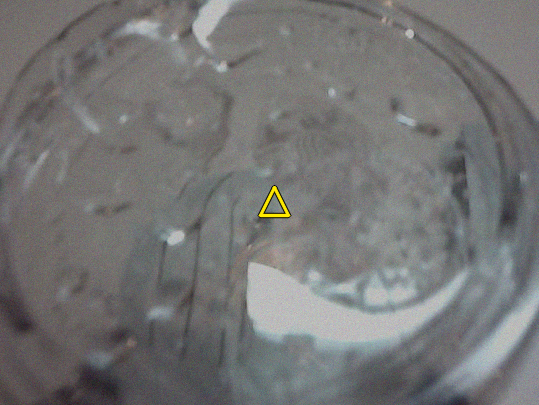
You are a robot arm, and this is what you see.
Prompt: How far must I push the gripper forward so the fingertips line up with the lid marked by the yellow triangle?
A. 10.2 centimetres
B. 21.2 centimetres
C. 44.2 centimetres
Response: A

